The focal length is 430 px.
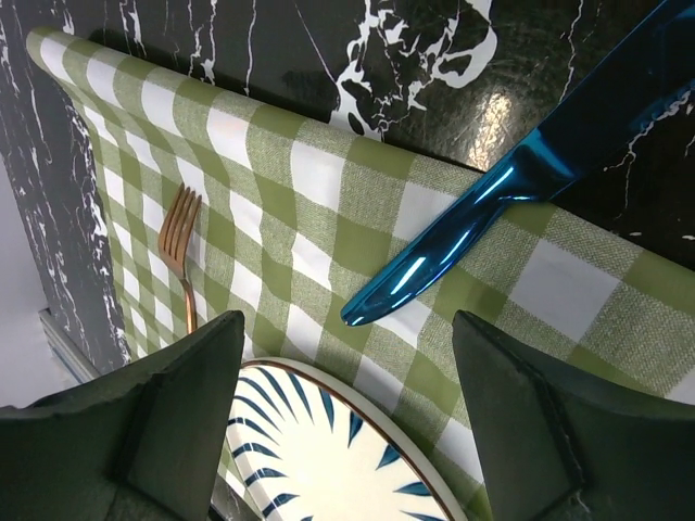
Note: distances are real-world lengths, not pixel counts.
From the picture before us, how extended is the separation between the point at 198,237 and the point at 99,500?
21.5 cm

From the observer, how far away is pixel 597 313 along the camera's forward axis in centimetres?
12.2

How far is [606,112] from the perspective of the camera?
11.2 centimetres

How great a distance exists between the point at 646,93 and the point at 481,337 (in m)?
0.075

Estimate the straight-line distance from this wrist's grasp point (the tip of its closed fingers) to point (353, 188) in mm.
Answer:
52

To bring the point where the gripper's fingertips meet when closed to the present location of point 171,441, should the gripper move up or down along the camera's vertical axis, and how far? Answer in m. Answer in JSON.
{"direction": "down", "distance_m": 0.019}

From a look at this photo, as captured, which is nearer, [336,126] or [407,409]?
[336,126]

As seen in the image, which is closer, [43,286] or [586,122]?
[586,122]

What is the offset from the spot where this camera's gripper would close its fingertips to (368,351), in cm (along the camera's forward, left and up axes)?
(5.5, -1.0, -2.2)

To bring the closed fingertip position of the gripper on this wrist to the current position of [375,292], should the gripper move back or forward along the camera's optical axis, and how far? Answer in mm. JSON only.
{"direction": "forward", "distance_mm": 26}

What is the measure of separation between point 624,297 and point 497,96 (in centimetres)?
6.9

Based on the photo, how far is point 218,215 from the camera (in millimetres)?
246

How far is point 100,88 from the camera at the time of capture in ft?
0.771

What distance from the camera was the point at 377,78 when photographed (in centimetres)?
15.3

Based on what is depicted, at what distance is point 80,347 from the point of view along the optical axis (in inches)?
23.65

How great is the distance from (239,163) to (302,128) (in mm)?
44

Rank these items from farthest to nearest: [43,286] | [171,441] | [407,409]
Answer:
[43,286] > [407,409] > [171,441]

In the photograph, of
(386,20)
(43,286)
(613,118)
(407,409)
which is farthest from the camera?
(43,286)

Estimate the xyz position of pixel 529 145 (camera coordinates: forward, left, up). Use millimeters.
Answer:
(123, -52, 35)

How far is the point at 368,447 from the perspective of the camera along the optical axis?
22.3cm

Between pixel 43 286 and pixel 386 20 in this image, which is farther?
pixel 43 286

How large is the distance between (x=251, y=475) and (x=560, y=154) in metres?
0.321

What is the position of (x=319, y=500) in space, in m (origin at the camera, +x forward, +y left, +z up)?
(0.285, 0.022, -0.159)

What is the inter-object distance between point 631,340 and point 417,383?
0.094m

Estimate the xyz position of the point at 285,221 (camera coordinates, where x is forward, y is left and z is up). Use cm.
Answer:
(20.6, 3.2, 2.1)

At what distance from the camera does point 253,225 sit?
224mm

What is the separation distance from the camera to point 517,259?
136 millimetres
